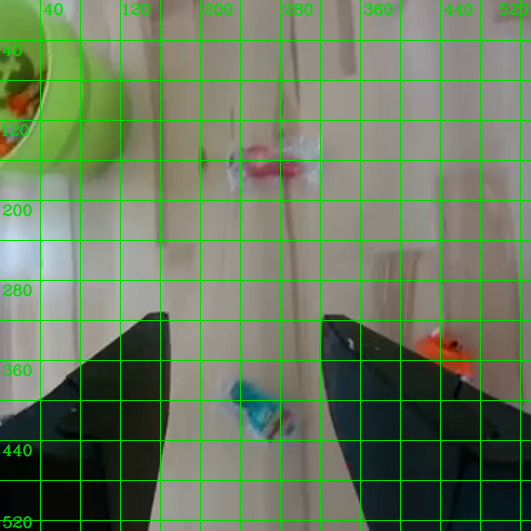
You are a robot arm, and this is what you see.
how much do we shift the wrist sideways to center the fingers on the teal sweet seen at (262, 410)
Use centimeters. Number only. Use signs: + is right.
+3.5
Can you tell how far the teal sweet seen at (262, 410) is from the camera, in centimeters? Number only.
38.7
